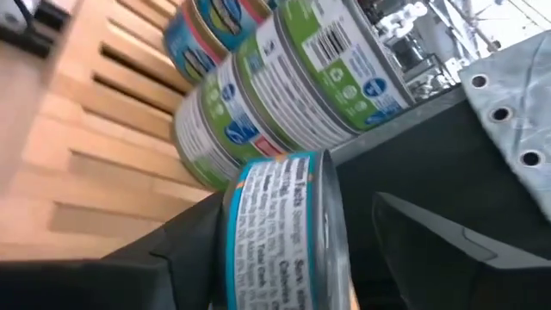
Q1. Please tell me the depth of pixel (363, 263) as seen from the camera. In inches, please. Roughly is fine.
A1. roughly 43 in

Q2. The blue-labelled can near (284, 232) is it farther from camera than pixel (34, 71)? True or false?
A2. false

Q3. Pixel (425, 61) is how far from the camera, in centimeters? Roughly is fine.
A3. roughly 390 cm

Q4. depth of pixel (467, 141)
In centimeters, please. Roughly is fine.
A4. roughly 93 cm

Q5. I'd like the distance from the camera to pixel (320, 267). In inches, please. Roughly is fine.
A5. roughly 3 in

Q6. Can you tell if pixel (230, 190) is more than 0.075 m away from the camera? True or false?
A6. true

